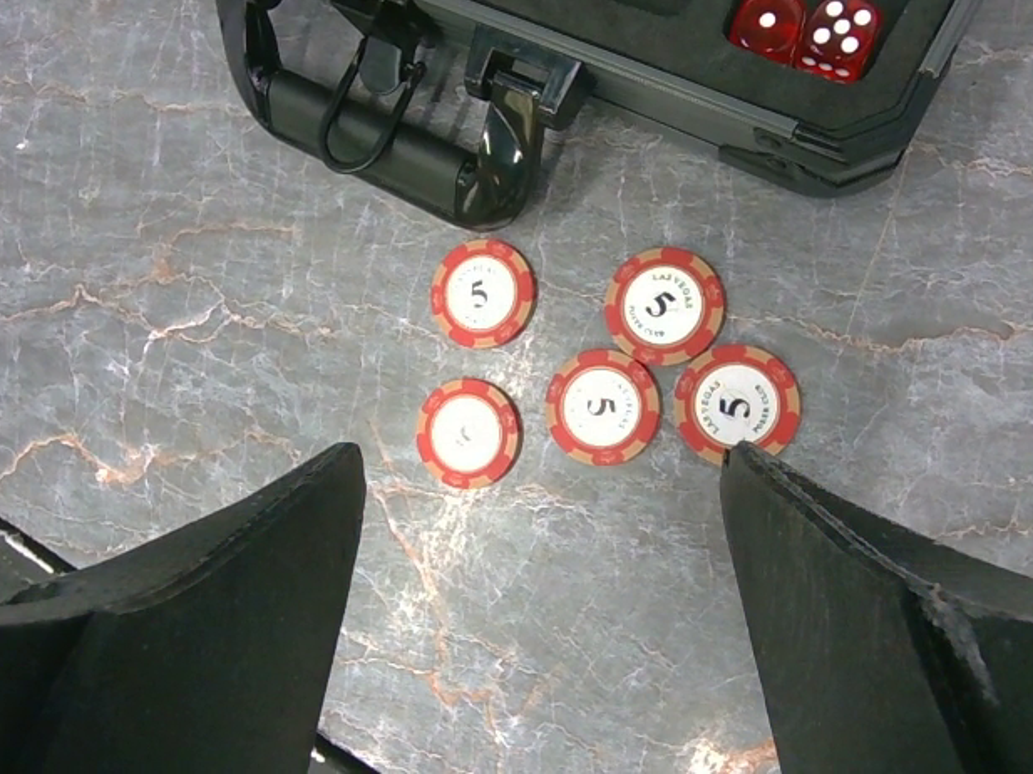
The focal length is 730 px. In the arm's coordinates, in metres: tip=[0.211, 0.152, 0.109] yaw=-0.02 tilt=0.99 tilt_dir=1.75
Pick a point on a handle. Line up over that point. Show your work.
Handle: pixel (471, 186)
Spot straight below the gripper: (630, 446)
Error right in the image ~ -0.049 m
Error up in the image ~ 0.086 m
Image right, in the arm's axes = (cos(yaw), sin(yaw)) = (cos(-0.02), sin(-0.02)) = (1.000, -0.020)
Image up, in the arm's axes = (-sin(yaw), cos(yaw)) = (0.020, 1.000)
Move = error right * image right + error up * image up = -0.049 * (1.000, -0.020) + 0.086 * (0.020, 1.000) = (-0.047, 0.087) m
New position = tip + move = (0.211, 0.152) + (-0.047, 0.087) = (0.164, 0.239) m
Length of the move = sqrt((-0.047)**2 + 0.087**2) = 0.099 m
Lined up already (within 0.02 m)? 0.099 >= 0.02, so no
